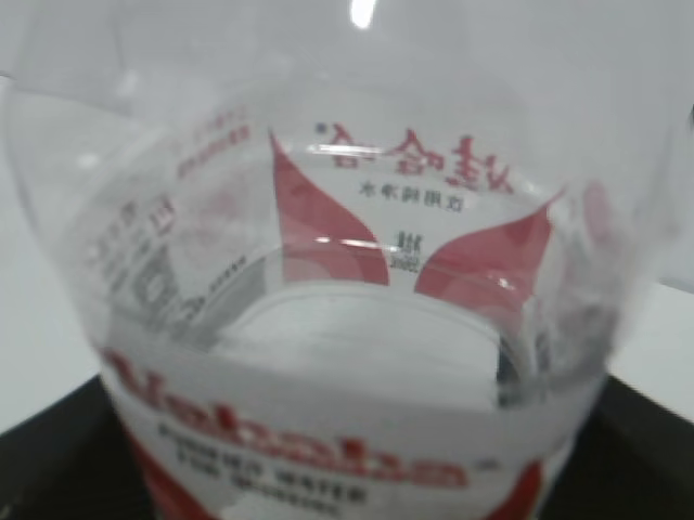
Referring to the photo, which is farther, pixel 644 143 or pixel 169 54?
pixel 169 54

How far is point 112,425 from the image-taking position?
76 millimetres

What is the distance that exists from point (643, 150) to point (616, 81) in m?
0.036

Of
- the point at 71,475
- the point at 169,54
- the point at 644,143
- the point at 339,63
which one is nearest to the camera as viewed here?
the point at 71,475

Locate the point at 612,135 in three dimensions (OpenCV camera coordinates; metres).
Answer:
(0.131, -0.052, 0.268)

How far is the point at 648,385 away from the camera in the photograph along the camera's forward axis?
0.742 feet

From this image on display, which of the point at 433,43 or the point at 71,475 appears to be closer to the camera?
the point at 71,475

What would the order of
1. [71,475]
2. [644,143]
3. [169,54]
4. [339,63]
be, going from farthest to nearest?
[169,54] > [339,63] > [644,143] > [71,475]

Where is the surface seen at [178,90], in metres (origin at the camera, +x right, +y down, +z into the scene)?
(-0.128, -0.112, 0.400)

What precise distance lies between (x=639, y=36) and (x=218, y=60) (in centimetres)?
26.2

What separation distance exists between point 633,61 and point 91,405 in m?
0.258

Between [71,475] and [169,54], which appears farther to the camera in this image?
[169,54]

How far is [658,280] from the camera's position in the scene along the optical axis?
28.1cm

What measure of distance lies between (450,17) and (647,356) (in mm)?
193

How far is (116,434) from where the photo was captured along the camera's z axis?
76mm

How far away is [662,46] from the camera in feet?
0.770

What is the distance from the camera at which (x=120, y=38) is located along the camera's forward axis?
1.361 feet

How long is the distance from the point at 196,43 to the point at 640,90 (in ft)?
0.931

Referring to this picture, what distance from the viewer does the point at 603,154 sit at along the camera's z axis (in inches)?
10.80

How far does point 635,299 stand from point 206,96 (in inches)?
12.00

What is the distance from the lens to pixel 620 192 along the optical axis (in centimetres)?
27.8

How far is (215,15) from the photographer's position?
0.363 meters

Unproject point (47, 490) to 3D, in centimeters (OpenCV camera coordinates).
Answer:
(-3.4, 2.8, 6.1)
